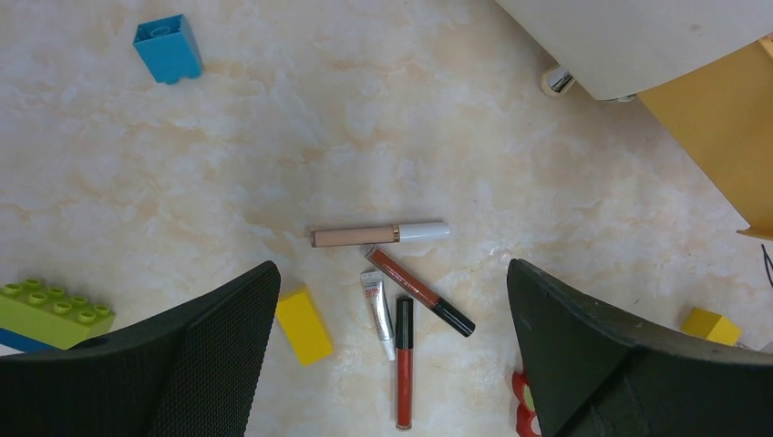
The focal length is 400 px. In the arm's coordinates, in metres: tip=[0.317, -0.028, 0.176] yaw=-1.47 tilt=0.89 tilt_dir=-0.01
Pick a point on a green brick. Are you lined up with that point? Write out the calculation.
Green brick: at (49, 316)
Going straight down, the gripper lands at: (365, 246)
Error right in the image ≈ -0.205 m
Error up in the image ≈ -0.044 m
Image right, in the arm's axes = (cos(yaw), sin(yaw)) = (cos(-1.47), sin(-1.47)) = (0.101, -0.995)
Image up, in the arm's axes = (-sin(yaw), cos(yaw)) = (0.995, 0.101)
Move = error right × image right + error up × image up = -0.205 × (0.101, -0.995) + (-0.044) × (0.995, 0.101) = (-0.064, 0.200) m
Target = tip + move = (0.317, -0.028) + (-0.064, 0.200) = (0.253, 0.172) m
Distance to move = √((-0.064)² + 0.200²) = 0.210 m
Lined up (within 0.02 m)? 0.210 ≥ 0.02, so no
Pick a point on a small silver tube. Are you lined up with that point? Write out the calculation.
Small silver tube: at (371, 278)
Going straight down, the gripper lands at: (365, 246)
Error right in the image ≈ 0.005 m
Error up in the image ≈ -0.025 m
Image right, in the arm's axes = (cos(yaw), sin(yaw)) = (cos(-1.47), sin(-1.47)) = (0.101, -0.995)
Image up, in the arm's axes = (-sin(yaw), cos(yaw)) = (0.995, 0.101)
Move = error right × image right + error up × image up = 0.005 × (0.101, -0.995) + (-0.025) × (0.995, 0.101) = (-0.024, -0.008) m
Target = tip + move = (0.317, -0.028) + (-0.024, -0.008) = (0.293, -0.036) m
Distance to move = √((-0.024)² + (-0.008)²) = 0.025 m
Lined up (within 0.02 m)? 0.025 ≥ 0.02, so no
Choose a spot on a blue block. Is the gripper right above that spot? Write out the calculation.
Blue block: at (165, 43)
Going straight down, the gripper lands at: (365, 246)
Error right in the image ≈ -0.134 m
Error up in the image ≈ 0.134 m
Image right, in the arm's axes = (cos(yaw), sin(yaw)) = (cos(-1.47), sin(-1.47)) = (0.101, -0.995)
Image up, in the arm's axes = (-sin(yaw), cos(yaw)) = (0.995, 0.101)
Move = error right × image right + error up × image up = -0.134 × (0.101, -0.995) + 0.134 × (0.995, 0.101) = (0.120, 0.147) m
Target = tip + move = (0.317, -0.028) + (0.120, 0.147) = (0.437, 0.119) m
Distance to move = √(0.120² + 0.147²) = 0.190 m
Lined up (within 0.02 m)? 0.190 ≥ 0.02, so no
